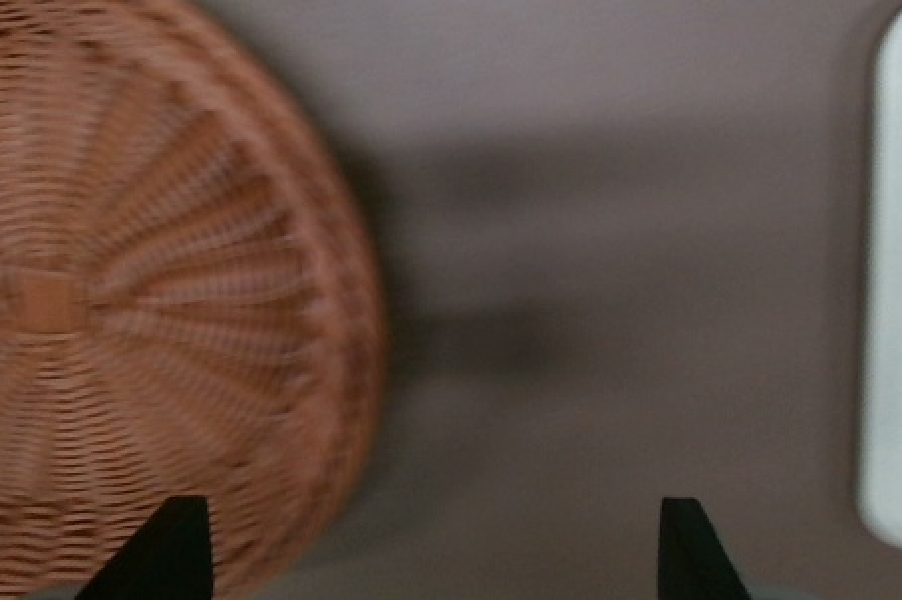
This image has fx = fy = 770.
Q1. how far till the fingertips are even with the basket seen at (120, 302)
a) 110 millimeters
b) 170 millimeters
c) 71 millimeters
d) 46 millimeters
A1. b

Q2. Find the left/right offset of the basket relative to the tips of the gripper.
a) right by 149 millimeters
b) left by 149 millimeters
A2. b

